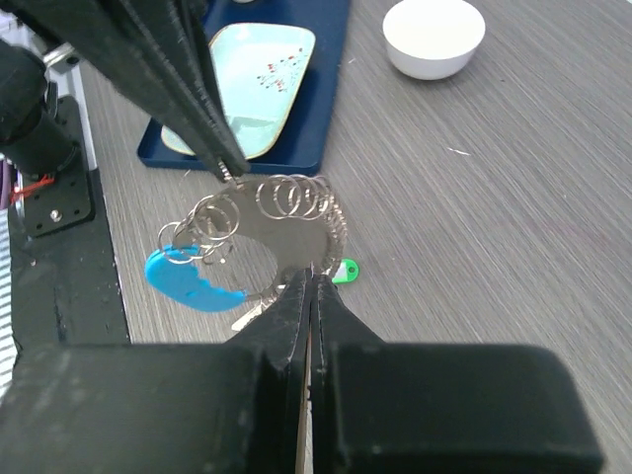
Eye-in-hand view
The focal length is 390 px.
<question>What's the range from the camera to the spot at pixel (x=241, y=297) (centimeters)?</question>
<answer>27.3</answer>
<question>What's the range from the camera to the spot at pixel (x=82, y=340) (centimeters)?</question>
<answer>34.8</answer>
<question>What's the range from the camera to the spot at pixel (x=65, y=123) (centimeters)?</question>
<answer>46.6</answer>
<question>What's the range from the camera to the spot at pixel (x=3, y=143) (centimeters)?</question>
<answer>37.0</answer>
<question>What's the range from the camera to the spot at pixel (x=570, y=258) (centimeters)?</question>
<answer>34.8</answer>
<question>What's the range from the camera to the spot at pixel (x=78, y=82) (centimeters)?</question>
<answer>51.1</answer>
